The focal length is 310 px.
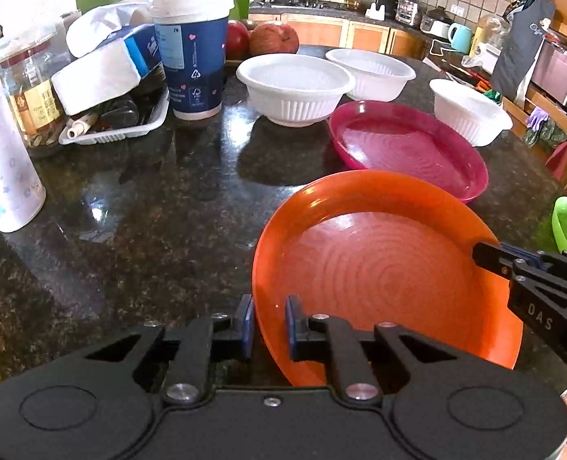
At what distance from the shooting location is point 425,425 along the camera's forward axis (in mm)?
46

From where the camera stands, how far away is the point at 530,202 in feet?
0.972

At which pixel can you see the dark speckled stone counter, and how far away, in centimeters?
(127,218), 22.2 centimeters

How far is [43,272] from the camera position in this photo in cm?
17.9

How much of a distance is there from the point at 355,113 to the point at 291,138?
3.82 inches

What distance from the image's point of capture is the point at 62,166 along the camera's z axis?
0.262 meters

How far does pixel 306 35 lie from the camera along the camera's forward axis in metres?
2.241

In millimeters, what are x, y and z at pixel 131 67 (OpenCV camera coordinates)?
(-156, -169, 252)

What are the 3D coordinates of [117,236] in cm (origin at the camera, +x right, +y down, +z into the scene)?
(-12.7, 0.5, 21.0)

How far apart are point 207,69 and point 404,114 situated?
25.5cm

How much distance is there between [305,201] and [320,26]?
265.6cm

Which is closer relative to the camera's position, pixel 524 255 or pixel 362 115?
pixel 524 255

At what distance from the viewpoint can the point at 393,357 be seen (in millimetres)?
76

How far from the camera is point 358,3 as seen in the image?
2402 mm

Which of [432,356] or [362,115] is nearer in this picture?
[432,356]

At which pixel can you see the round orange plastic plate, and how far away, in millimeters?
[385,267], 191 millimeters

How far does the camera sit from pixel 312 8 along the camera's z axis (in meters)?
2.118

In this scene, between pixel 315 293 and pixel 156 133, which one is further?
pixel 156 133

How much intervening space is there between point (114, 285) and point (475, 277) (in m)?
0.254
